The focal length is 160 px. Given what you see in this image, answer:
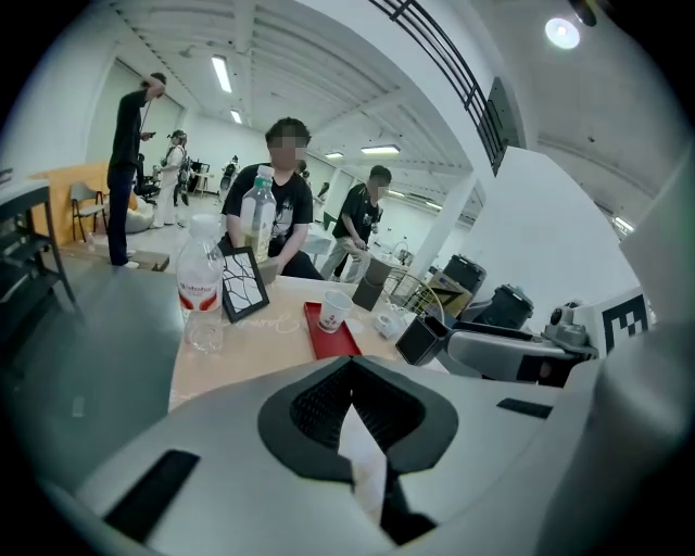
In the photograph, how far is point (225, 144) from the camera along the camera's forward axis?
309.4cm

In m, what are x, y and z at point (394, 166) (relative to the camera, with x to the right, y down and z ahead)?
(1.219, -2.905, 3.766)

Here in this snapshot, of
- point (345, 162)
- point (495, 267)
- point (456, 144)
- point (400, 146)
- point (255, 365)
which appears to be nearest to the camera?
point (255, 365)

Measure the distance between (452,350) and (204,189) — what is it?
5.934 meters

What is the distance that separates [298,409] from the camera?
58 millimetres

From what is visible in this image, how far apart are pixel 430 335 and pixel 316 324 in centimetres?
27.8

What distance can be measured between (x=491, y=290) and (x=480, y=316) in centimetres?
62.5

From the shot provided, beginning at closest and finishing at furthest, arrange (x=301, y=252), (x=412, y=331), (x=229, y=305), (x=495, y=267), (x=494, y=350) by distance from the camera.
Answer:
1. (x=494, y=350)
2. (x=229, y=305)
3. (x=412, y=331)
4. (x=301, y=252)
5. (x=495, y=267)

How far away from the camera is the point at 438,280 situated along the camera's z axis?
2202 mm

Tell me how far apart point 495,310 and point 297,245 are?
2433mm

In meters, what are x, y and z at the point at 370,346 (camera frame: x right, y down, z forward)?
(0.058, 0.181, 0.400)

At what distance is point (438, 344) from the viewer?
0.351 meters

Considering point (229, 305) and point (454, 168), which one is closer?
point (229, 305)

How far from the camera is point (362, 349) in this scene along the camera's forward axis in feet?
1.256

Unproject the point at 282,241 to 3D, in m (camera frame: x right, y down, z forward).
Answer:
(-0.363, -0.195, 0.864)

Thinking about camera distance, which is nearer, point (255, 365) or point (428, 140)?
point (255, 365)

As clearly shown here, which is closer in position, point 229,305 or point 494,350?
point 494,350

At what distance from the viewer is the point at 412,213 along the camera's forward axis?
4.628m

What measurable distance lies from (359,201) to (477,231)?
7.734 feet

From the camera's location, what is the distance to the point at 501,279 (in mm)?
2013

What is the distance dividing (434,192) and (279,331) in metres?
5.146

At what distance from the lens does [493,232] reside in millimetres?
2204

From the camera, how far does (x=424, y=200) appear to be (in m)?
4.343
